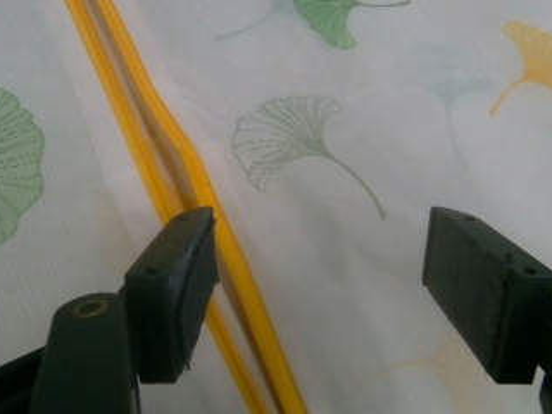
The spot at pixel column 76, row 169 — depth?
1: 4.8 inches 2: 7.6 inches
1: 4.8 inches
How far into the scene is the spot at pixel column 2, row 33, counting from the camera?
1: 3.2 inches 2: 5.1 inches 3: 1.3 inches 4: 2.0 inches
2: 5.1 inches
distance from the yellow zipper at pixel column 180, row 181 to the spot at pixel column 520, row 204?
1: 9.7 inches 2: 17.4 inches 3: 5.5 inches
3: 5.5 inches
